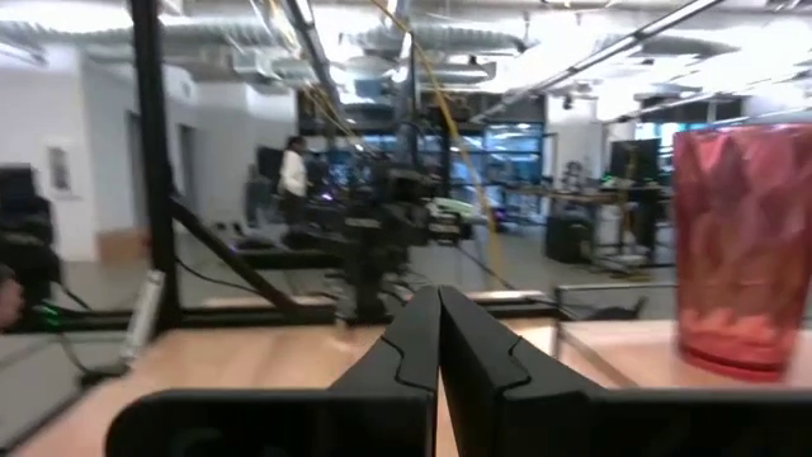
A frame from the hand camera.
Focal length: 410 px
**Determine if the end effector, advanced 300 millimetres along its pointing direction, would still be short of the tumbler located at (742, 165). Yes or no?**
No.

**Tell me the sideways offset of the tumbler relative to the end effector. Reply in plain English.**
185 millimetres right to line up with the tumbler.

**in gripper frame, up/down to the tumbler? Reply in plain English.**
Nudge it 9 millimetres up.

